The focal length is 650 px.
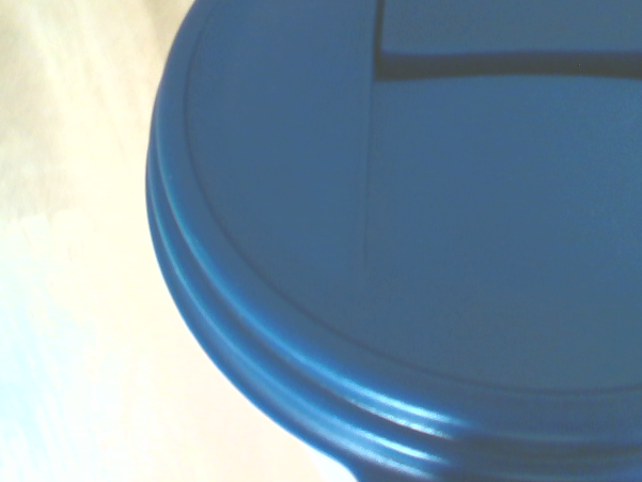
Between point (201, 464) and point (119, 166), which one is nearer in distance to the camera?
point (119, 166)

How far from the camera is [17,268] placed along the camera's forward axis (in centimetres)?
35.1

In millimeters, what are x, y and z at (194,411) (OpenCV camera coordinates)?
(-78, 106, 405)

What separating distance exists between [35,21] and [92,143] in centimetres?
6.1

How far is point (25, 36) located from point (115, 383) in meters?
0.199

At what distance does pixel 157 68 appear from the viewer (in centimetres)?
31.8

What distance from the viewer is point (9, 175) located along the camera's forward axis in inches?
13.10

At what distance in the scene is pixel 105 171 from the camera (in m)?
0.337

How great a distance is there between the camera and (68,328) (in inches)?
14.52

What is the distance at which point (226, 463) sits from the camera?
42.5 cm

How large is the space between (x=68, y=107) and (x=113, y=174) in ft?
0.129

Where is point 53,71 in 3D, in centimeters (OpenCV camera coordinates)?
(-12.7, -8.1, 31.1)

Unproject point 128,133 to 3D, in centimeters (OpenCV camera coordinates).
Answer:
(-9.7, -5.4, 32.8)

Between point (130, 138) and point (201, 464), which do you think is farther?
point (201, 464)

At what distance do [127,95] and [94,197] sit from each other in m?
0.058

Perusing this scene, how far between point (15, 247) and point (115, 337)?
73mm

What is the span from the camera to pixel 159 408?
0.401 m

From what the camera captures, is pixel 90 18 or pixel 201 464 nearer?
pixel 90 18

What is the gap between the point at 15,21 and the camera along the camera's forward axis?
0.298 m

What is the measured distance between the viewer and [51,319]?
365 mm
